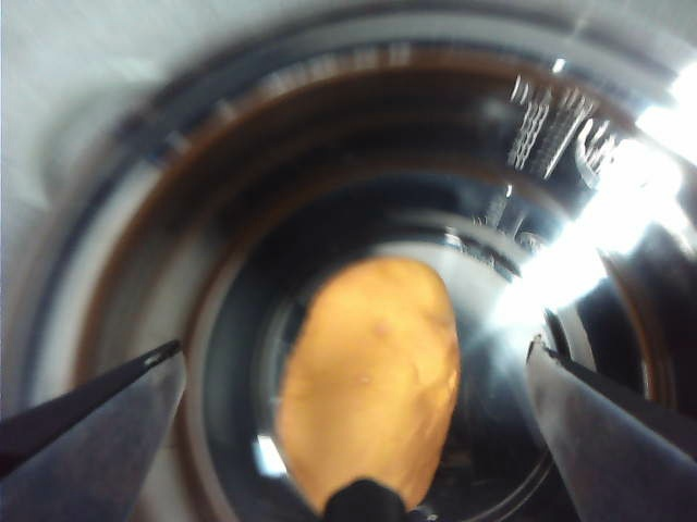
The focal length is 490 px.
Please check if the fingers are aligned to the orange-brown potato at (370, 371) within 3.1 centimetres. True or false? True.
Along the approach axis, how far is the orange-brown potato at (370, 371) ahead of the jaws? [centimeters] Don't use digits. One centimetre.
